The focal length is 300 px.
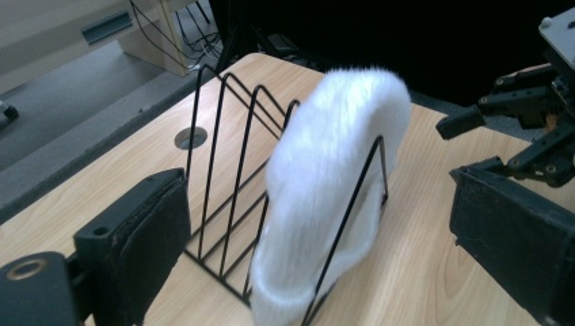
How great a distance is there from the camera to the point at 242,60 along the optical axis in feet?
1.896

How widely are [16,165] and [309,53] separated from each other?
1448mm

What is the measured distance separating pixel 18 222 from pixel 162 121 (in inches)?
8.63

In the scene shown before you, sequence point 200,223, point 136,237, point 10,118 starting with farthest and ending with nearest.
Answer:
point 10,118
point 200,223
point 136,237

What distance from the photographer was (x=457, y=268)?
0.974 feet

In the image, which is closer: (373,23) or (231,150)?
(231,150)

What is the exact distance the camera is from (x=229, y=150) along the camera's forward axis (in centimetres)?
42.0

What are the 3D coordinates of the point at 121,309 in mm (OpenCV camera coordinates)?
(-35, 31, 61)

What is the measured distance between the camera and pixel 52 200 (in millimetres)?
377

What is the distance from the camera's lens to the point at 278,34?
65.32 inches

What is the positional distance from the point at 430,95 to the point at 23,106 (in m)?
2.008

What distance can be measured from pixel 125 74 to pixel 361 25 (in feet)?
4.255

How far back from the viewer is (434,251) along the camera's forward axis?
309mm

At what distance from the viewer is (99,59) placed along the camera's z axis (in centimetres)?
177.3

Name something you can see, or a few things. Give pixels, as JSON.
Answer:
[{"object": "hat", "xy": [332, 197]}]

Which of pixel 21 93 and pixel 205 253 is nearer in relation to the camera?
pixel 205 253

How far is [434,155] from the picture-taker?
0.395 m

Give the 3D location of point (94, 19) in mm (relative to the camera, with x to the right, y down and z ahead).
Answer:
(-776, -575, 1170)
